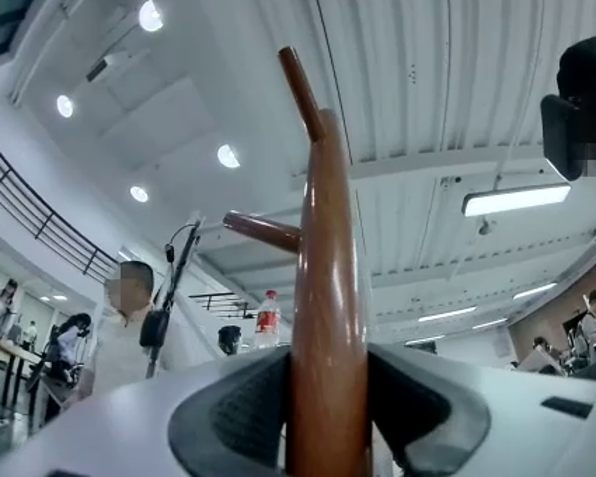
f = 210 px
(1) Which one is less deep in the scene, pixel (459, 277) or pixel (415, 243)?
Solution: pixel (415, 243)
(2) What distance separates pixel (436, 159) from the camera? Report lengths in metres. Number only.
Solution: 1.33
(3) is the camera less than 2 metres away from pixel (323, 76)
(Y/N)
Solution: Y.
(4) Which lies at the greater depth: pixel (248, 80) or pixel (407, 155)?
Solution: pixel (407, 155)
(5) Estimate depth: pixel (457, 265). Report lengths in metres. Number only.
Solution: 2.57
